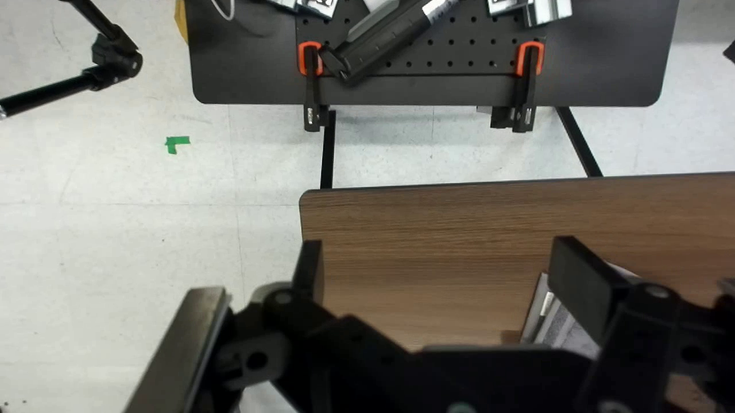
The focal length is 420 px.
the depth at the towel @ (572, 336)?
64.1 cm
Next, the distance between the towel @ (572, 336) and the black workbench @ (425, 88).
43.3 cm
Can you tell if the black workbench @ (425, 88) is closer to the camera than the spot at pixel (169, 369)?
nope
